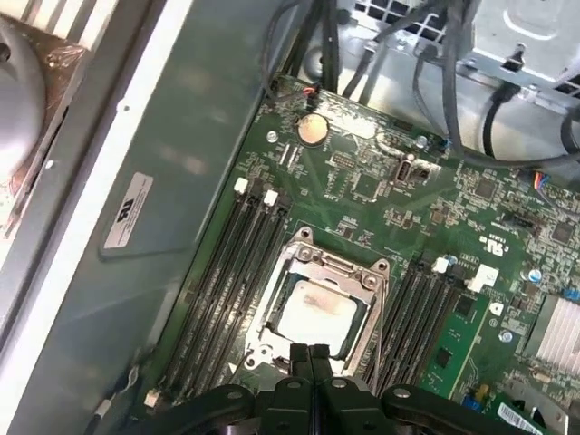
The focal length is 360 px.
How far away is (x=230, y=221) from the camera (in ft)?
0.793

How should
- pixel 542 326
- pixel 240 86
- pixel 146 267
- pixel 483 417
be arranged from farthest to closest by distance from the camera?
pixel 542 326
pixel 240 86
pixel 146 267
pixel 483 417

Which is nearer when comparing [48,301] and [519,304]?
[48,301]

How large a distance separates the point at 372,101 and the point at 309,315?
0.157m

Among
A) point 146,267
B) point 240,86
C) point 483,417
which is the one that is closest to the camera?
point 483,417

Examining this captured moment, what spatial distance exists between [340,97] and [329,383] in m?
0.190

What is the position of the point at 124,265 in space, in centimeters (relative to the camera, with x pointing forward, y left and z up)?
(15.1, 6.9, -1.8)

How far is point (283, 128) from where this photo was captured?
246mm

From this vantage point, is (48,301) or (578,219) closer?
(48,301)

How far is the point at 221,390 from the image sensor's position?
0.110 metres

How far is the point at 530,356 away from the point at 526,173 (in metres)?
0.121

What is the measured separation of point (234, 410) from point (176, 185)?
10.5 centimetres

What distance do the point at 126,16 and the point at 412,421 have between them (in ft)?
0.454

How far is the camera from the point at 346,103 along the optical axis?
0.803ft

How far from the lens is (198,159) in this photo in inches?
7.22

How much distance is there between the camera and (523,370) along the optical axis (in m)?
0.234

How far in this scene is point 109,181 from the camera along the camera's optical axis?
96 mm

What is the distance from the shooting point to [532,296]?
0.234 m

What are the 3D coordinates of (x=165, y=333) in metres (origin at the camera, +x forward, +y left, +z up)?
(0.242, 0.083, -0.075)

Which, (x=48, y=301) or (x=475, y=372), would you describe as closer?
(x=48, y=301)

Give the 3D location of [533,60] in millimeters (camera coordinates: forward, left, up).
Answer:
(160, -111, 73)

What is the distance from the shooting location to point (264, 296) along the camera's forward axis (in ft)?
0.788

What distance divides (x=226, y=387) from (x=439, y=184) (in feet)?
0.633
